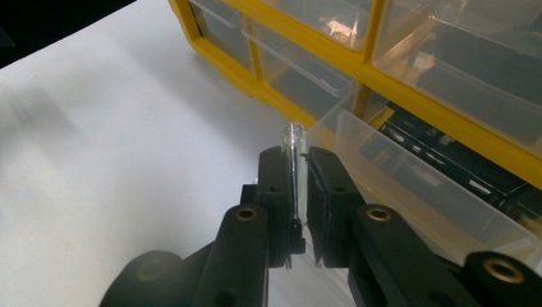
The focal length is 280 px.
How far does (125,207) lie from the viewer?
0.883 feet

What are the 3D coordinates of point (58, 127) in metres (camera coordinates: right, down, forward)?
(-0.259, -0.031, 0.336)

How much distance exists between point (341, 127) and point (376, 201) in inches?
3.04

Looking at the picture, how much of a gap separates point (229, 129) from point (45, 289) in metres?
0.217

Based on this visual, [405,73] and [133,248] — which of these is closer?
[405,73]

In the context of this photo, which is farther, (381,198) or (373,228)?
(381,198)

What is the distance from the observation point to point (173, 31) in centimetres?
40.8

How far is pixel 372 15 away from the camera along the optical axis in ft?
0.455

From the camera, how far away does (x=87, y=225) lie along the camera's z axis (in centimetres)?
26.4

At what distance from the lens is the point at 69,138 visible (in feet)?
1.063

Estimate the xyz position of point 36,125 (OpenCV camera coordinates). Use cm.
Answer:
(-29.1, -3.4, 34.2)

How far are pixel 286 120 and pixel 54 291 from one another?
0.261 metres

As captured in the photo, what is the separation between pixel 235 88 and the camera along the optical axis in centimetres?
33.2

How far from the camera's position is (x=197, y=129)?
307mm

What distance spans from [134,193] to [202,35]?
0.695 ft

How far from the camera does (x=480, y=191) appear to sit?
8.48 inches

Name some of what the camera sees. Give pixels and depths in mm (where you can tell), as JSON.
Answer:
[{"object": "clear plastic drawer", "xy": [409, 186]}, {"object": "yellow organiser", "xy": [409, 77], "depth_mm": 149}, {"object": "white desk", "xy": [96, 159], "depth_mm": 304}]

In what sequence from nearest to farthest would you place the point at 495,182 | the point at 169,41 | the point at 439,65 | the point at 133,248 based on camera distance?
the point at 439,65 < the point at 495,182 < the point at 133,248 < the point at 169,41
